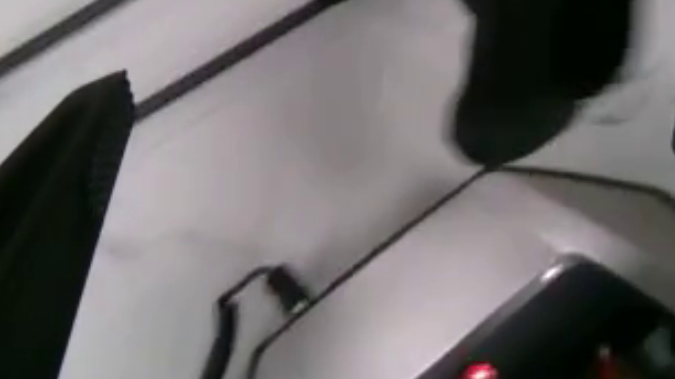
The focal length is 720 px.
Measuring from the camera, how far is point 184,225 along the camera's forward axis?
826 millimetres

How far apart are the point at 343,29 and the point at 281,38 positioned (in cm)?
7.8

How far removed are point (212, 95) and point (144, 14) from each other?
0.480 ft

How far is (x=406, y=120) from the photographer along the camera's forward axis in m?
0.851

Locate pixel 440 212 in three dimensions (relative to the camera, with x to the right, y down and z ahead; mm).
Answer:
(80, 17, 567)

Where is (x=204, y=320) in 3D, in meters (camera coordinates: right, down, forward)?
(-0.144, 0.140, 0.799)

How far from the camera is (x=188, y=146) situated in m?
0.849

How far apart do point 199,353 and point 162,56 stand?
35.8cm

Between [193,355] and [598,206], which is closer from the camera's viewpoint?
[598,206]

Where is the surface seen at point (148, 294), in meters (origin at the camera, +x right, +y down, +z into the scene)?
(-0.207, 0.113, 0.807)

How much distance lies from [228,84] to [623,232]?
49.6cm

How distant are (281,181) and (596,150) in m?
0.371

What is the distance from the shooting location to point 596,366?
65.2 cm

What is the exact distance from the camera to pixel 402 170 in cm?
83.6

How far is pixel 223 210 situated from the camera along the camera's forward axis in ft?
2.720

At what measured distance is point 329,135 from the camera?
84.9cm

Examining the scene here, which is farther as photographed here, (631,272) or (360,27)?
(360,27)

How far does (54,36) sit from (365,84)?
1.297ft

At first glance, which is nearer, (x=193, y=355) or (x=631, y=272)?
(x=631, y=272)

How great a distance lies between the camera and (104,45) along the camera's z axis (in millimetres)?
884

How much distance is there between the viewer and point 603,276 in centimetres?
55.4
